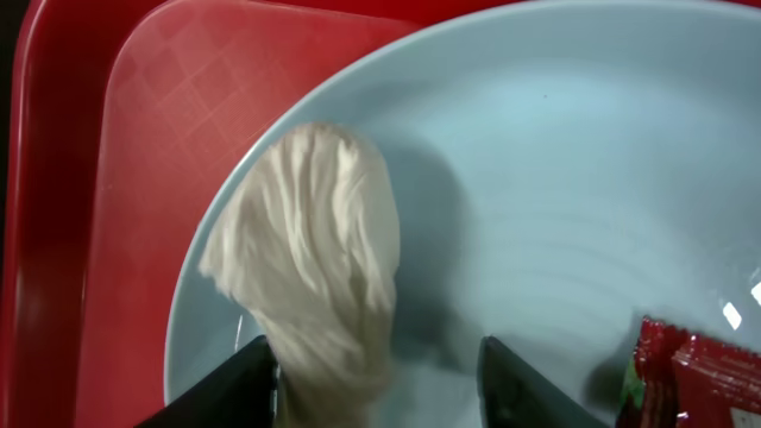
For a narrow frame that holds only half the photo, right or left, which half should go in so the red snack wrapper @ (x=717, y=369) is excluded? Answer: Left
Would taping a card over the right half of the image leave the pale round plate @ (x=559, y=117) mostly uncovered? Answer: No
